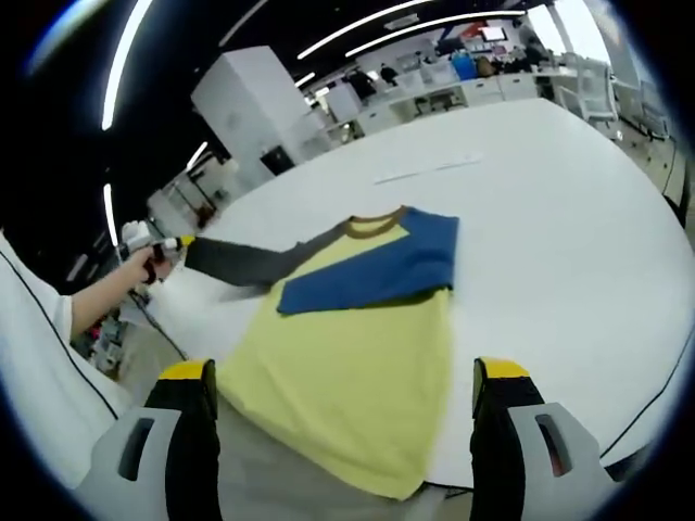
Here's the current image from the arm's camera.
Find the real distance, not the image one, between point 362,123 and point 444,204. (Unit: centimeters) About 221.9 cm apart.
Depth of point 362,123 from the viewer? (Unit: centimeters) Roughly 213.3 cm.
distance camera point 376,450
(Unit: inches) Approximately 6.5 in.
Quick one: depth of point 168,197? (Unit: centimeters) Maybe 448.1 cm.
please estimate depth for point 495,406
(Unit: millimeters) 60 mm from the camera.
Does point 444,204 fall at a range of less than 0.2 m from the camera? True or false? False.
